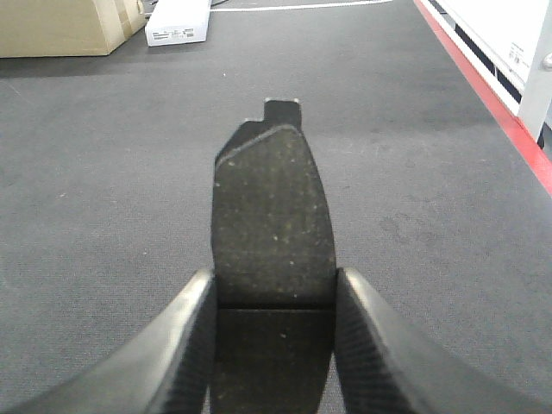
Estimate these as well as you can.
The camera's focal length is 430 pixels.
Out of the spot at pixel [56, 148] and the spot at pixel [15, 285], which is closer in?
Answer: The spot at pixel [15, 285]
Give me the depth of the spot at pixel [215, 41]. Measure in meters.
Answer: 1.036 metres
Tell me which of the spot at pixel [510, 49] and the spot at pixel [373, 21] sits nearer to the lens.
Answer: The spot at pixel [510, 49]
